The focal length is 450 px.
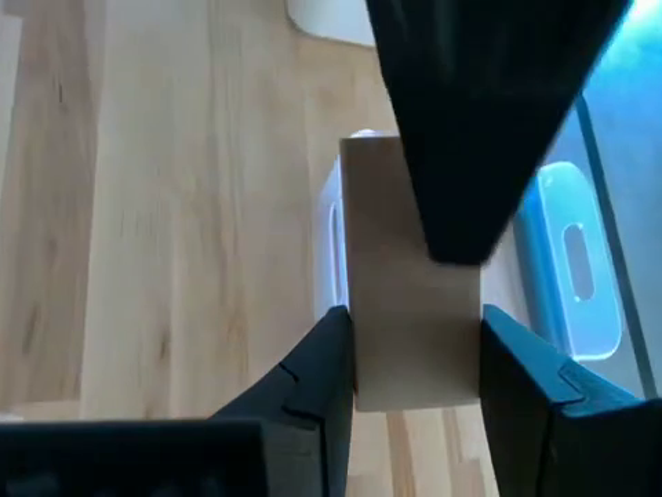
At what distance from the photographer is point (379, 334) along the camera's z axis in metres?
0.10

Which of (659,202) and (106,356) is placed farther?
(659,202)

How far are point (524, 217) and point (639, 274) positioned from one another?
67.76 inches

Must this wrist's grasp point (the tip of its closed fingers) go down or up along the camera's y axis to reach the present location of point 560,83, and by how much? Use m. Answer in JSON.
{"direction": "up", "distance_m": 0.046}

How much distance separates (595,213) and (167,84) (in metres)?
0.32

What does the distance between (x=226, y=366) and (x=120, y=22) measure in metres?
0.24

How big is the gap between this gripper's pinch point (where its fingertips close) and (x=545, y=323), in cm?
29.6

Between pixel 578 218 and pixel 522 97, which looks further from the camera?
pixel 578 218

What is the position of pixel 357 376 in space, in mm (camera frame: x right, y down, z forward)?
(6, 28, 98)

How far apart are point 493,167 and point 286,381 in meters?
0.05

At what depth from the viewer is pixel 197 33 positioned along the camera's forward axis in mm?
336

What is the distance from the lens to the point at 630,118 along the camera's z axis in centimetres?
199.0

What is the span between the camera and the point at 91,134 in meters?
0.29

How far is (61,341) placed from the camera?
254 mm

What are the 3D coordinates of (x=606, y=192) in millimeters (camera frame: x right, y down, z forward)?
(1151, -234, 1777)

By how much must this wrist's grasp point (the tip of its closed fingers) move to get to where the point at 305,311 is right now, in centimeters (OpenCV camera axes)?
(-3.6, 2.3, 19.8)

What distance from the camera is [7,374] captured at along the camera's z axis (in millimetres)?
242

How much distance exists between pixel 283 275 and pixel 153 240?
0.08 meters

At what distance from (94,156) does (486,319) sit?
0.27m

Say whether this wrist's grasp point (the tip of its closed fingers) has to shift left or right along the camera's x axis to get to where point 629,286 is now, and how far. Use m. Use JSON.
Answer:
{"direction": "right", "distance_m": 1.163}

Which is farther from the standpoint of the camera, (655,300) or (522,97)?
(655,300)

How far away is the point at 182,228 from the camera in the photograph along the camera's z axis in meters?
0.29

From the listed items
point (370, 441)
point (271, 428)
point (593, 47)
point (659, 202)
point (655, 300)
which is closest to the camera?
point (271, 428)

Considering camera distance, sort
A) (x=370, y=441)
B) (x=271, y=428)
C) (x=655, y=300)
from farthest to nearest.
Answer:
(x=655, y=300), (x=370, y=441), (x=271, y=428)

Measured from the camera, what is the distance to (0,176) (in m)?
0.27

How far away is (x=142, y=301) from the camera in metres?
0.27

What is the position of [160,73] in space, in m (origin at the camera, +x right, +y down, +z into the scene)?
(-0.116, -0.120, 0.317)
